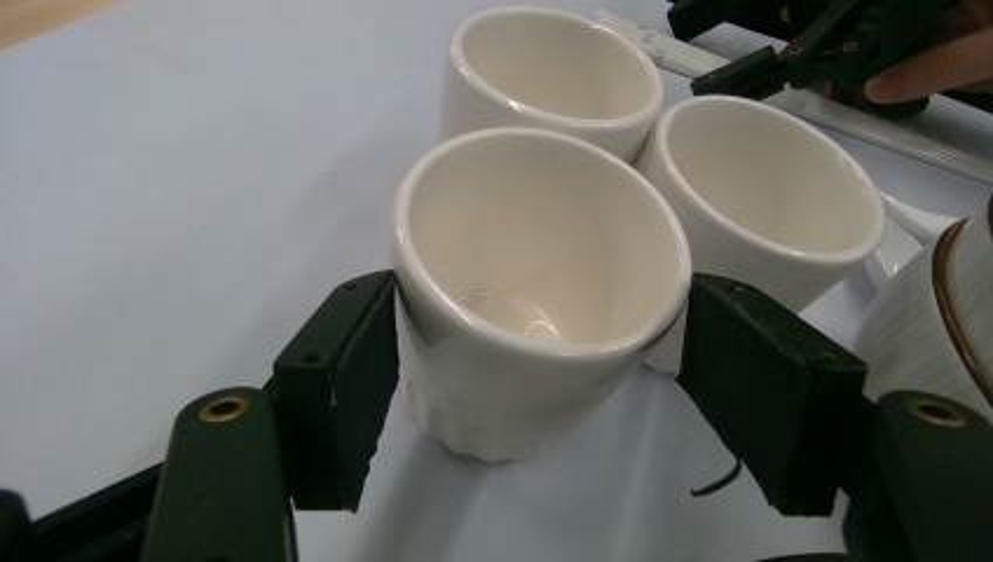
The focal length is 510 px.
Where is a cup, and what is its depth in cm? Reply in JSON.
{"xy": [539, 254], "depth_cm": 14.6}
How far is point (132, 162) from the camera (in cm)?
18.3
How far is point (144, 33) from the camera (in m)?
0.229
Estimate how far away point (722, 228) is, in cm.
11.6
